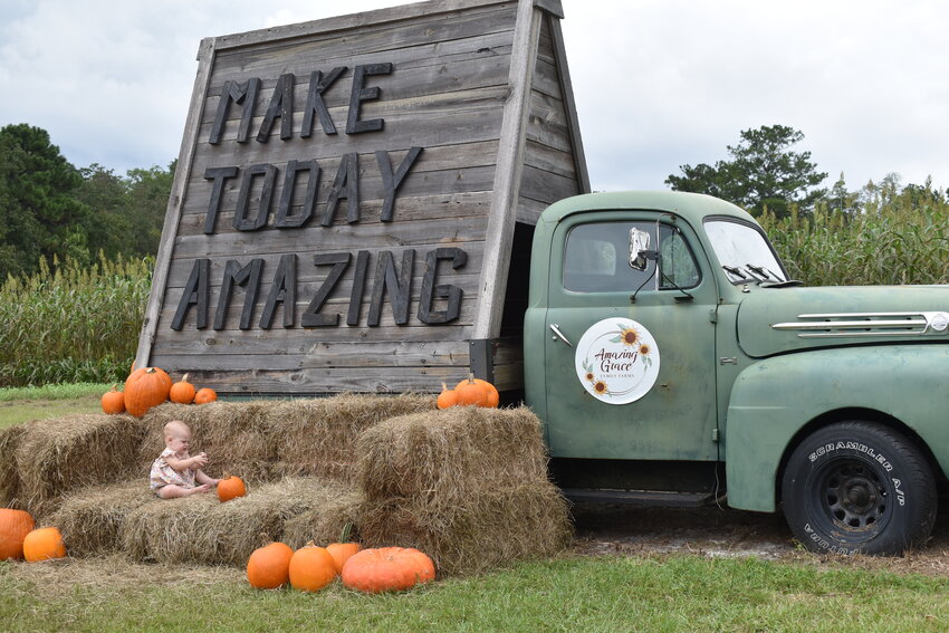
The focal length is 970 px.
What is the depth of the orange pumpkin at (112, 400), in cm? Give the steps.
Edges: (112, 386), (112, 414)
True size ≈ 22.0 cm
Size in pixels = 414 - 386 = 28 px
Depth = focal length * true size / size in pixels = 970 * 22.0 / 28 = 762.1 cm
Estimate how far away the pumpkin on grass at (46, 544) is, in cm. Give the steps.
Edges: (22, 544), (64, 544)
True size ≈ 26.9 cm
Size in pixels = 64 - 22 = 42 px
Depth = focal length * true size / size in pixels = 970 * 26.9 / 42 = 621.3 cm
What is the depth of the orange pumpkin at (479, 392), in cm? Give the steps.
Edges: (454, 389), (498, 393)
True size ≈ 29.6 cm
Size in pixels = sqrt((498 - 454)^2 + (393 - 389)^2) = 44 px
Depth = focal length * true size / size in pixels = 970 * 29.6 / 44 = 652.5 cm
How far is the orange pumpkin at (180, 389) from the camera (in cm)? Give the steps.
Edges: (187, 373), (187, 404)
True size ≈ 24.4 cm
Size in pixels = 404 - 373 = 31 px
Depth = focal length * true size / size in pixels = 970 * 24.4 / 31 = 763.5 cm
